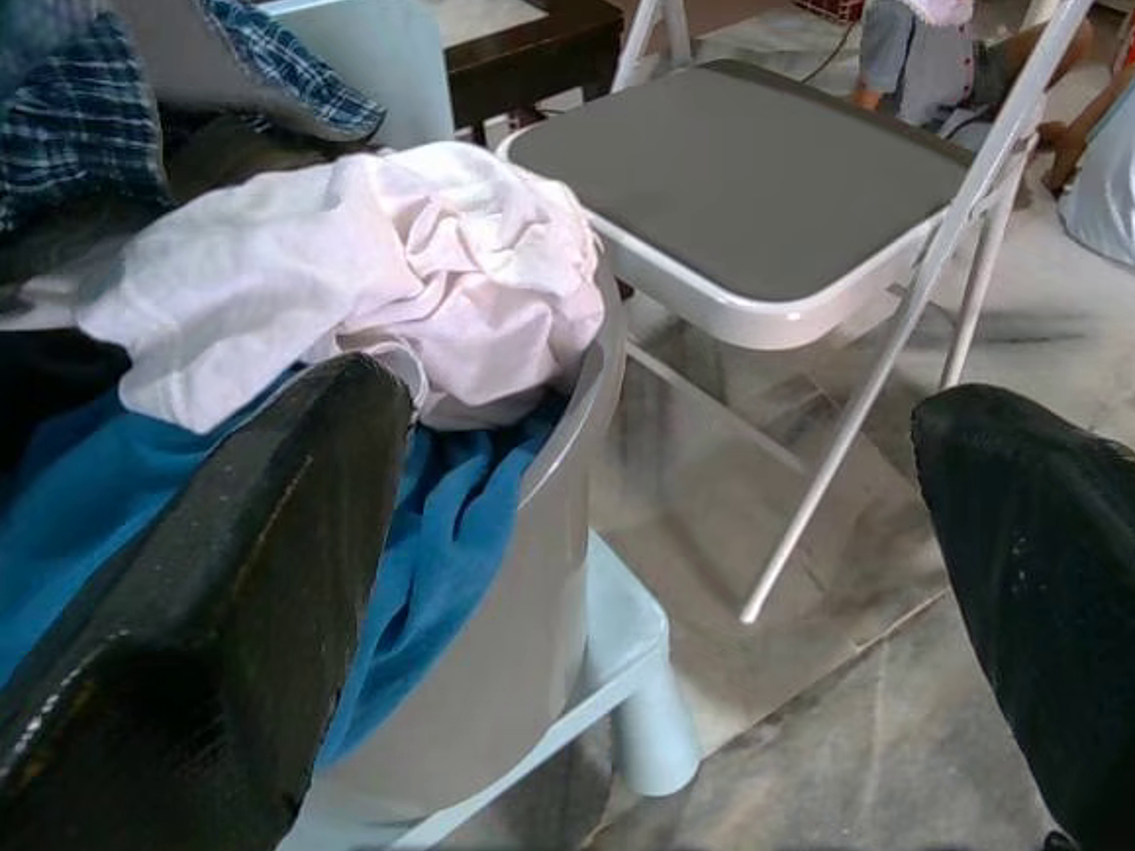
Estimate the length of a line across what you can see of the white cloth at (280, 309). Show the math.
Actual size ≈ 17.0 cm
Endpoints: (90, 335), (594, 267)
Size in pixels = √((594 − 90)² + (335 − 267)²) = 509 px
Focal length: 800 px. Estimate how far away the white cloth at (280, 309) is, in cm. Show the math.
Distance = focal length × actual size / size in pixels = 800 × 17.0 / 509 = 26.7 cm
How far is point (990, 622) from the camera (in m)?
0.085
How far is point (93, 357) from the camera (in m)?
0.251
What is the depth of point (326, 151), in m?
0.368
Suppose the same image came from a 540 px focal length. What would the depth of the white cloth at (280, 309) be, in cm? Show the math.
Distance = focal length × actual size / size in pixels = 540 × 17.0 / 509 = 18.0 cm
